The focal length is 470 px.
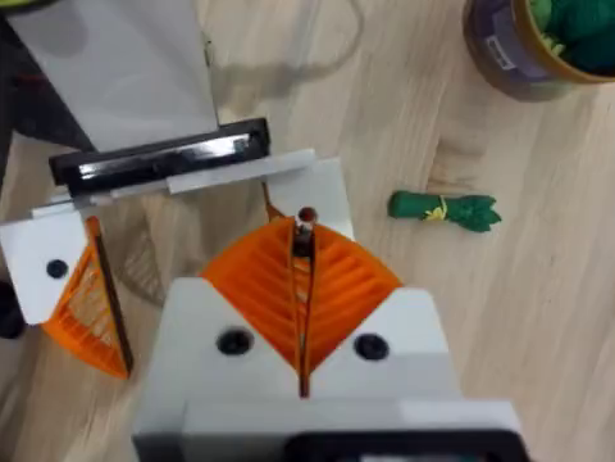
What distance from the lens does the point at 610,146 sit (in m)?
0.47

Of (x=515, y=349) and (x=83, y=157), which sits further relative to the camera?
(x=515, y=349)

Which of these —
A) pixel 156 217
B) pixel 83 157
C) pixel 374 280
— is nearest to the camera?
pixel 374 280

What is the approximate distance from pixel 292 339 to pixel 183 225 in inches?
11.39

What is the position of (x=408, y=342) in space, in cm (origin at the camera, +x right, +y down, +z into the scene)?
(3.0, 3.3, 14.0)

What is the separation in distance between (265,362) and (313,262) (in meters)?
0.06

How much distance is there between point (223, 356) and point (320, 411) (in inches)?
1.43

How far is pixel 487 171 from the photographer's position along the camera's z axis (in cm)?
45.2

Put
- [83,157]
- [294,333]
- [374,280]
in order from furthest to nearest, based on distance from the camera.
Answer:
1. [83,157]
2. [374,280]
3. [294,333]

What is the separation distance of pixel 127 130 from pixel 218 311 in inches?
3.91

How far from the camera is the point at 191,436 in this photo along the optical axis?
0.344ft

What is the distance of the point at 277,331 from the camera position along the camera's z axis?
0.474 ft

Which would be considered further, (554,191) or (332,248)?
(554,191)

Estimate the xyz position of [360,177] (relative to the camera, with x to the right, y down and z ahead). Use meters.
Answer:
(0.048, -0.049, 0.432)

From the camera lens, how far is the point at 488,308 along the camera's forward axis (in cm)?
46.7

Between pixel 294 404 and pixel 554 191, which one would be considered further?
pixel 554 191

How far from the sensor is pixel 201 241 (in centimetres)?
41.5

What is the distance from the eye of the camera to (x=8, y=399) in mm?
404

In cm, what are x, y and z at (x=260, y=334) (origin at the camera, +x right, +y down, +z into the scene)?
(-1.4, 3.1, 14.1)

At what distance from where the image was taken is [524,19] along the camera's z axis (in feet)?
1.16

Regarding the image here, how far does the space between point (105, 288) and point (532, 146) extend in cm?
40.1

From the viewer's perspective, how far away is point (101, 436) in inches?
16.52

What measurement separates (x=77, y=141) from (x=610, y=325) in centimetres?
53.9
